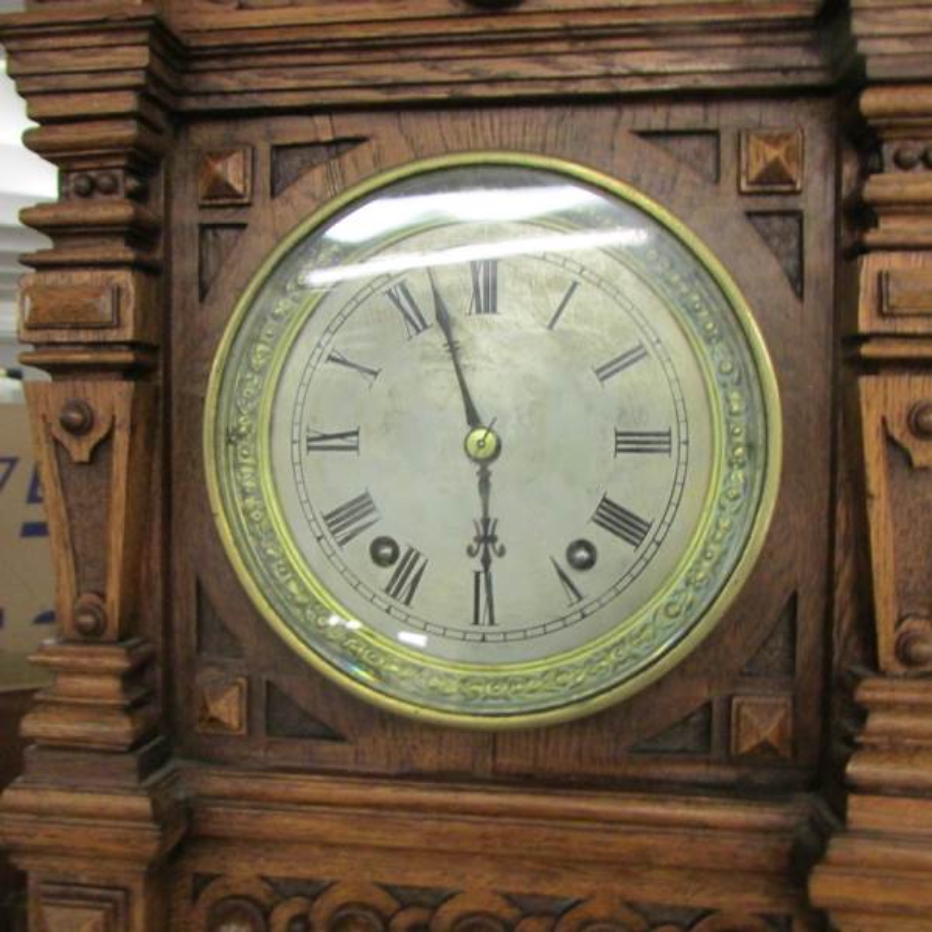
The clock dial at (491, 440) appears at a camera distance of forty-seven centimetres.
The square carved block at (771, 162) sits forty-seven centimetres from the camera.
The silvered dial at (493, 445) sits forty-seven centimetres from the camera.
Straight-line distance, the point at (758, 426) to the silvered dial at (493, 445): eight centimetres.
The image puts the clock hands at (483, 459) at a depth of forty-seven centimetres.
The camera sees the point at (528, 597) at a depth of forty-seven centimetres.
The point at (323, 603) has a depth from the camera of forty-eight centimetres.
